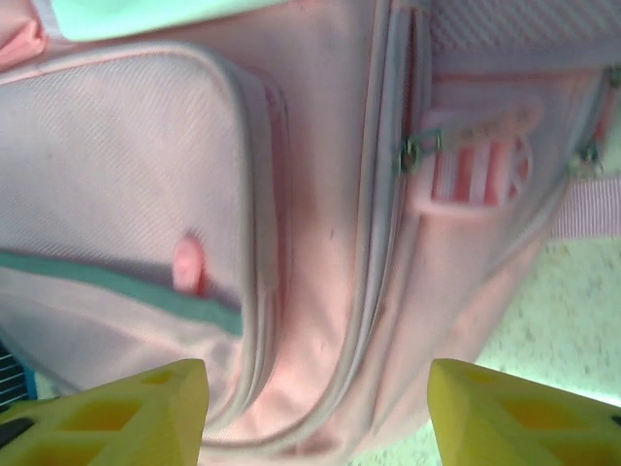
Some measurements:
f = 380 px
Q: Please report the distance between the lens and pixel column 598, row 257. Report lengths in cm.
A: about 16.4 centimeters
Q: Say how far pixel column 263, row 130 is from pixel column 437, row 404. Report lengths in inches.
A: about 3.6 inches
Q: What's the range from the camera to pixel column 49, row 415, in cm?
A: about 6.5 centimeters
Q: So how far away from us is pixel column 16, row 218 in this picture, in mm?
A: about 195 millimeters
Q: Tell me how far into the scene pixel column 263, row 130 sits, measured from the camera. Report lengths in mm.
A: about 121 millimeters
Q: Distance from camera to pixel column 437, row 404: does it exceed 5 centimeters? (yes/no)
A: yes
